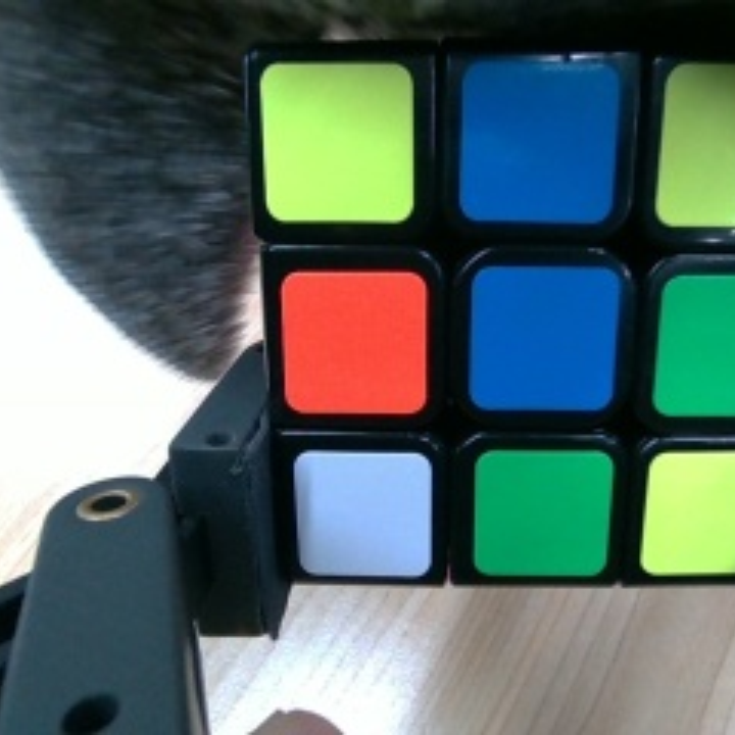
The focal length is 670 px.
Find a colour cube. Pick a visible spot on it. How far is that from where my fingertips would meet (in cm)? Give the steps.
Where the fingertips would meet: pixel (503, 405), depth ~ 11.2 cm
Colour cube: pixel (540, 206), depth ~ 7.1 cm
Forward = object depth - fingertip depth = 7.1 - 11.2 = -4.1 cm
Right of the fingertips ~ 0.0 cm
Down from the fingertips ~ -2.4 cm
Total distance = sqrt(forward**2 + right**2 + down**2) = sqrt((-4.1)**2 + 0.0**2 + (-2.4)**2) = 4.8 cm
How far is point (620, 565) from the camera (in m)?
0.083
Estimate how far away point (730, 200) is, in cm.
7.0
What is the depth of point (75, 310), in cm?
21.7
